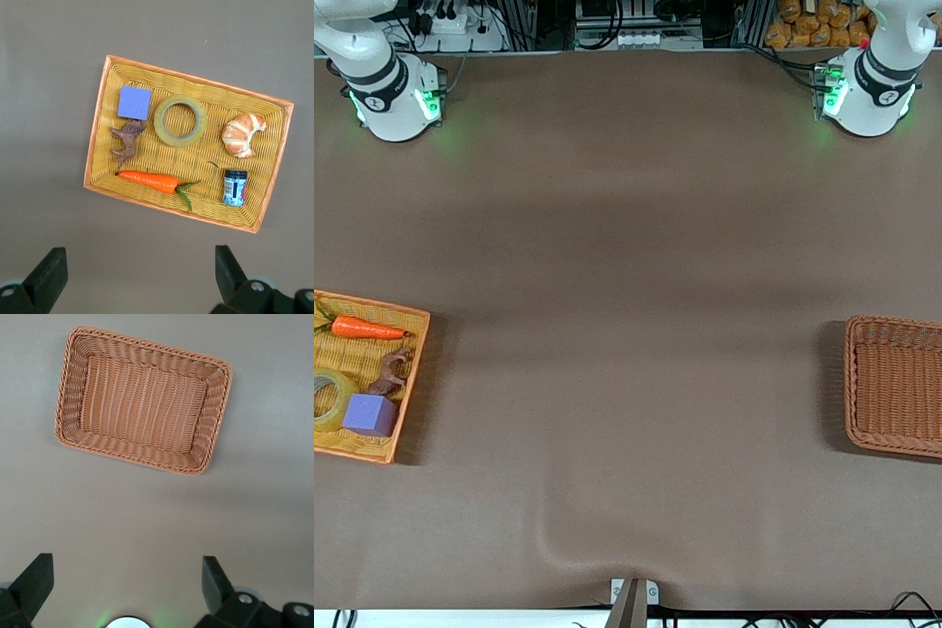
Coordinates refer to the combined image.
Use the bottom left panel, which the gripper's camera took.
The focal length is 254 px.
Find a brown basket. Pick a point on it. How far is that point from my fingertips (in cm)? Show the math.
Where the fingertips would meet: pixel (127, 569), depth: about 16.4 cm
Brown basket: pixel (67, 399), depth: about 54.5 cm
Forward = object depth - fingertip depth = 54.5 - 16.4 = 38.1 cm
Right of the fingertips: about -15.6 cm
Down from the fingertips: about -22.3 cm
Distance = sqrt(forward^2 + right^2 + down^2) = sqrt(38.1^2 + (-15.6)^2 + (-22.3)^2) = 46.8 cm
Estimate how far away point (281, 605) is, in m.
0.690
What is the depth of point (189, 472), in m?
0.559
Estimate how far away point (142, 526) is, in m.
0.653
